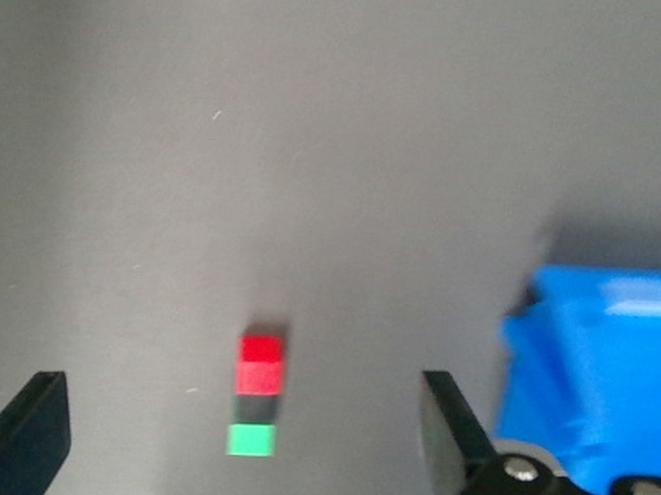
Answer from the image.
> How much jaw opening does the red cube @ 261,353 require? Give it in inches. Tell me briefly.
The red cube @ 261,353 is approximately 1.5 in in width.
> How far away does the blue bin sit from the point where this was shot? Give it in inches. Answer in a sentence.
From where the picture was taken, the blue bin is about 19.8 in away.
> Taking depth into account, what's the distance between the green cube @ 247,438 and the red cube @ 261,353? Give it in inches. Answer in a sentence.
Going straight from the green cube @ 247,438 to the red cube @ 261,353 covers 4.1 in.
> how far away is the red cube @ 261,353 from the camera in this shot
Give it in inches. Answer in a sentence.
The photo places the red cube @ 261,353 at a depth of 20.1 in.
